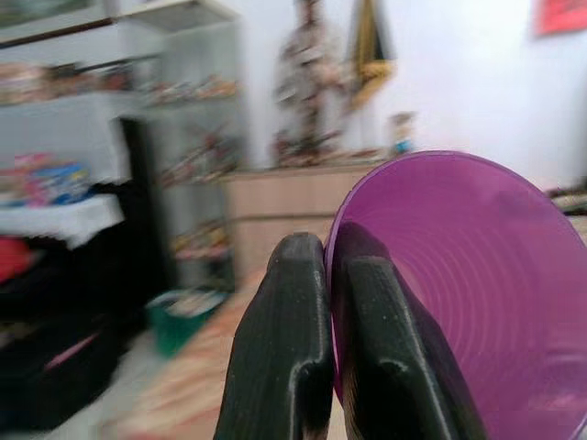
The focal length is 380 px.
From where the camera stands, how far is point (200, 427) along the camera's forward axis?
1.234 ft

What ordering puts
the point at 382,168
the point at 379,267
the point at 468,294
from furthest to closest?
the point at 468,294 → the point at 382,168 → the point at 379,267

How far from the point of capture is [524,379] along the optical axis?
0.110 m

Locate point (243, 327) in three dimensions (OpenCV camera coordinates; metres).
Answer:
(-0.009, 0.019, 0.065)

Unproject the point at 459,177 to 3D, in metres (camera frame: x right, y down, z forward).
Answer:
(0.052, -0.014, 0.118)

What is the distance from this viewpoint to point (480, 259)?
13.2 centimetres

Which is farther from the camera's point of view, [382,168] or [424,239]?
[424,239]

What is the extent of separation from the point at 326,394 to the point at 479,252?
9.4cm

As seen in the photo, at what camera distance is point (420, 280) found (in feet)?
0.472

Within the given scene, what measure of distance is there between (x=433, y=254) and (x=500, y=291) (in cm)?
2.5

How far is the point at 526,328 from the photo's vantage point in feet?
0.390

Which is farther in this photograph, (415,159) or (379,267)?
(415,159)

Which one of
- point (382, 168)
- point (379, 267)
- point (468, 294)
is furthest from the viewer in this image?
point (468, 294)

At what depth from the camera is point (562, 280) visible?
113 mm

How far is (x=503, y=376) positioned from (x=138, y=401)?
1.376 feet

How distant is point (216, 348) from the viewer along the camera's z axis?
0.522m

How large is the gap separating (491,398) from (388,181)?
0.072 meters

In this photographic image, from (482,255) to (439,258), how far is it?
0.015 meters

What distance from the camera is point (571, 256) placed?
4.34 inches

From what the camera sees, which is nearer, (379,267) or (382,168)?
(379,267)

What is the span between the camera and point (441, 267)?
14.0cm

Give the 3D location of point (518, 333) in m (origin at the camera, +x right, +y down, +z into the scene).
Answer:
(0.072, 0.037, 0.120)
